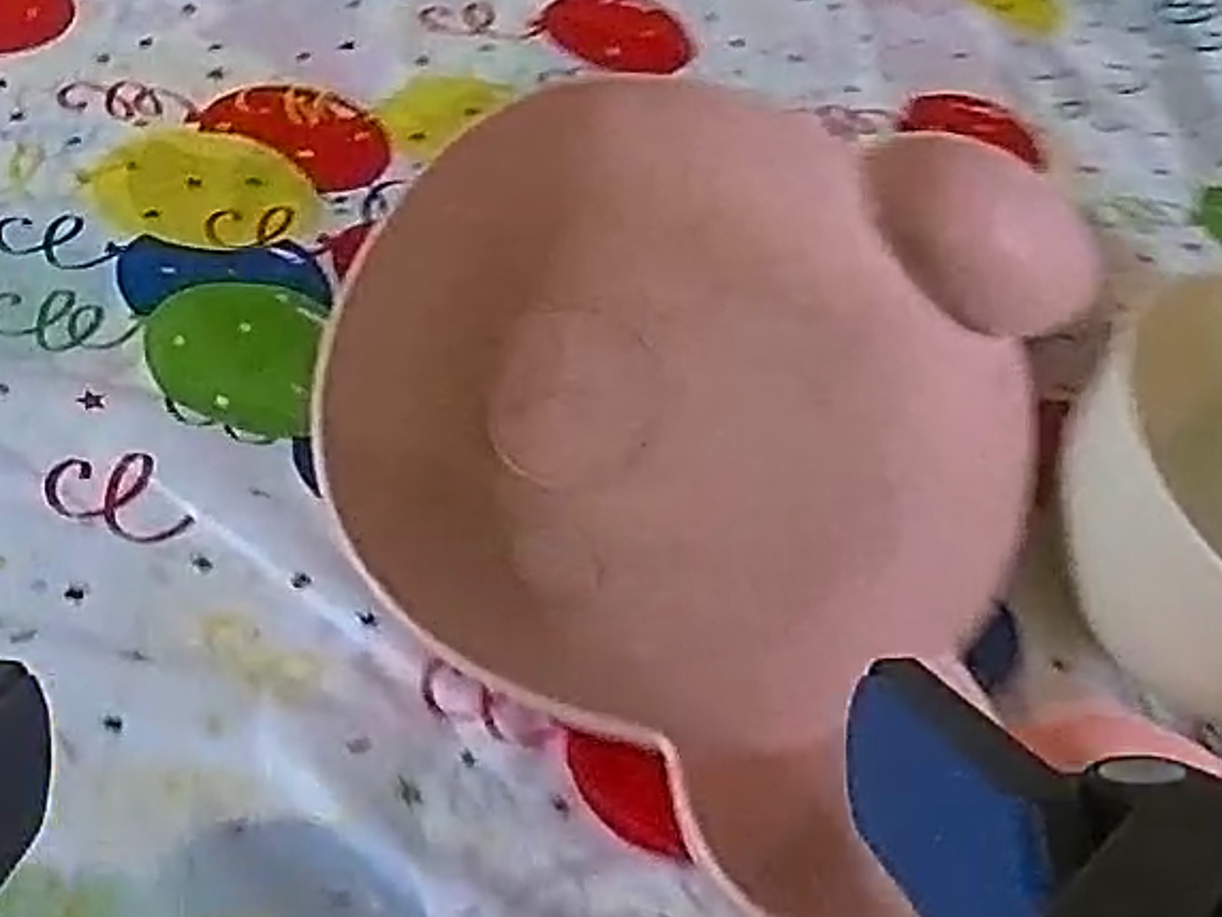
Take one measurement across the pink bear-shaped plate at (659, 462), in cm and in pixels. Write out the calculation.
Actual size ≈ 15.7 cm
Edges: (319, 367), (1013, 574)
Apparent size = √((1013 − 319)² + (574 − 367)²) = 724 px
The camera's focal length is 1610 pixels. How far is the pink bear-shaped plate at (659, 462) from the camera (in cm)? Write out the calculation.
Depth = focal length × actual size / apparent size = 1610 × 15.7 / 724 = 34.9 cm
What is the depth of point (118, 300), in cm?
37.4
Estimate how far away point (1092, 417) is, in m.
0.35
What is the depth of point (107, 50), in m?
0.44
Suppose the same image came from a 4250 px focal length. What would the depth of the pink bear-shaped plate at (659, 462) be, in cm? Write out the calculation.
Depth = focal length × actual size / apparent size = 4250 × 15.7 / 724 = 92.2 cm
